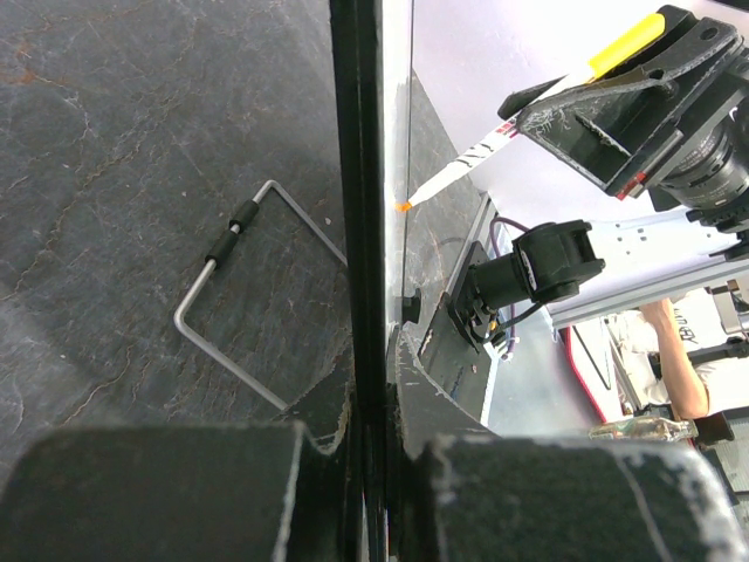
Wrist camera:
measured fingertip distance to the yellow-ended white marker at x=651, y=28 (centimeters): 23
